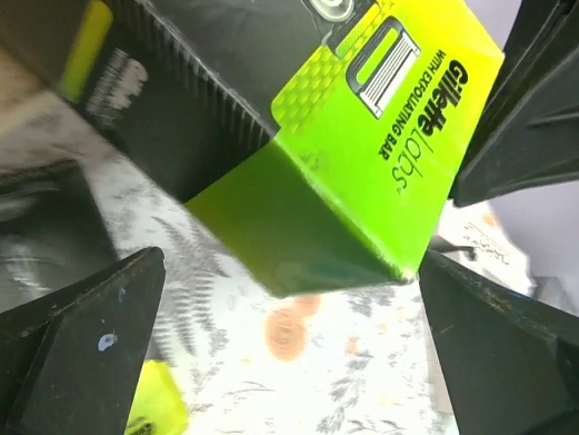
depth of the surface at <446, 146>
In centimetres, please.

11.3

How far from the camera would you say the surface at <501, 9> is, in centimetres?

51.3

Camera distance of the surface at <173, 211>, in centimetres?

35.1

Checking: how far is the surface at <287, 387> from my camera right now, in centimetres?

37.4

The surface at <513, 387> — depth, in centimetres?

8.7

